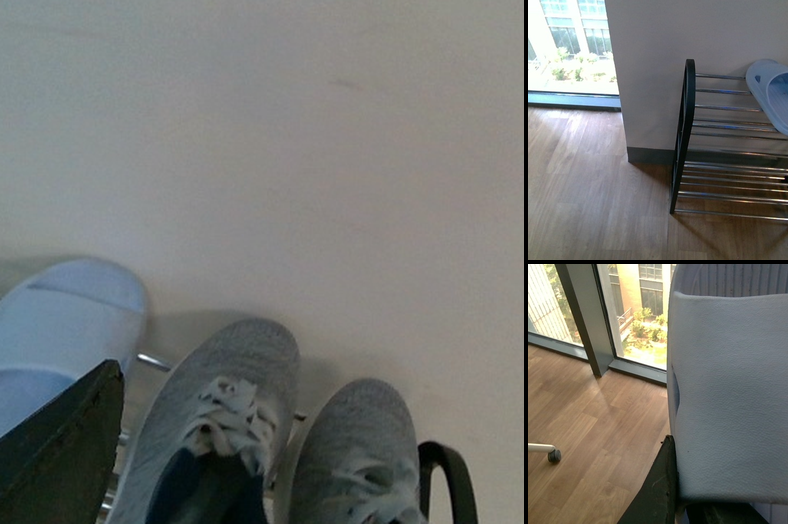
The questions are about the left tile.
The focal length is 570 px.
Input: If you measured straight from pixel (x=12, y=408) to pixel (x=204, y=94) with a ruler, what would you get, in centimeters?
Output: Approx. 22.8 centimeters.
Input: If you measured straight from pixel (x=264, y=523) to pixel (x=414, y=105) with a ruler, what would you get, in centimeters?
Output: Approx. 22.6 centimeters.
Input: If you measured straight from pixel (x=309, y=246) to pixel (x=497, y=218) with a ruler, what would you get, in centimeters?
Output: Approx. 12.2 centimeters.
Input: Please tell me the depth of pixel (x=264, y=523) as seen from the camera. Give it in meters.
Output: Approx. 0.280 meters.
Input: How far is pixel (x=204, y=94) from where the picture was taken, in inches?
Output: Approx. 12.5 inches.
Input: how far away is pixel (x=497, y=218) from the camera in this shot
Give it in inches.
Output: Approx. 13.3 inches.
